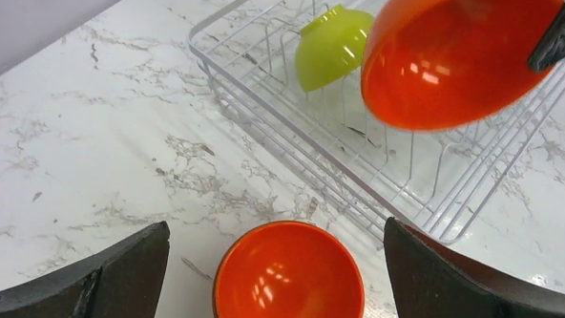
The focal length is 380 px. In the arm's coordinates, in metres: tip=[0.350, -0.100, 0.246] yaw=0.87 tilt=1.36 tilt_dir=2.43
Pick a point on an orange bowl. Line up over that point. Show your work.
Orange bowl: at (289, 298)
Where the gripper would land: (273, 304)
Gap right in the image ≈ 0.013 m
Gap up in the image ≈ 0.003 m
Image right, in the arm's axes = (cos(yaw), sin(yaw)) = (cos(0.87), sin(0.87)) = (0.645, 0.764)
Image up, in the arm's axes = (-sin(yaw), cos(yaw)) = (-0.764, 0.645)
Move = gap right * image right + gap up * image up = 0.013 * (0.645, 0.764) + 0.003 * (-0.764, 0.645) = (0.006, 0.012) m
Goal = tip + move = (0.350, -0.100) + (0.006, 0.012) = (0.356, -0.088) m
Length of the move = sqrt(0.006^2 + 0.012^2) = 0.013 m
Lined up to begin with (within 0.02 m)? 0.013 < 0.02, so yes
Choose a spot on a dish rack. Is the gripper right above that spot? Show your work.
Dish rack: at (431, 180)
Where the gripper would land: (273, 304)
Gap right in the image ≈ 0.184 m
Gap up in the image ≈ 0.149 m
Image right, in the arm's axes = (cos(yaw), sin(yaw)) = (cos(0.87), sin(0.87)) = (0.645, 0.764)
Image up, in the arm's axes = (-sin(yaw), cos(yaw)) = (-0.764, 0.645)
Move = gap right * image right + gap up * image up = 0.184 * (0.645, 0.764) + 0.149 * (-0.764, 0.645) = (0.005, 0.237) m
Goal = tip + move = (0.350, -0.100) + (0.005, 0.237) = (0.355, 0.137) m
Length of the move = sqrt(0.005^2 + 0.237^2) = 0.237 m
Lined up (within 0.02 m)? 0.237 >= 0.02, so no
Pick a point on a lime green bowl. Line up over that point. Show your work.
Lime green bowl: at (332, 42)
Where the gripper would land: (273, 304)
Gap right in the image ≈ 0.060 m
Gap up in the image ≈ 0.247 m
Image right, in the arm's axes = (cos(yaw), sin(yaw)) = (cos(0.87), sin(0.87)) = (0.645, 0.764)
Image up, in the arm's axes = (-sin(yaw), cos(yaw)) = (-0.764, 0.645)
Move = gap right * image right + gap up * image up = 0.060 * (0.645, 0.764) + 0.247 * (-0.764, 0.645) = (-0.150, 0.205) m
Goal = tip + move = (0.350, -0.100) + (-0.150, 0.205) = (0.200, 0.105) m
Length of the move = sqrt((-0.150)^2 + 0.205^2) = 0.254 m
Lined up to begin with (within 0.02 m)? 0.254 >= 0.02, so no
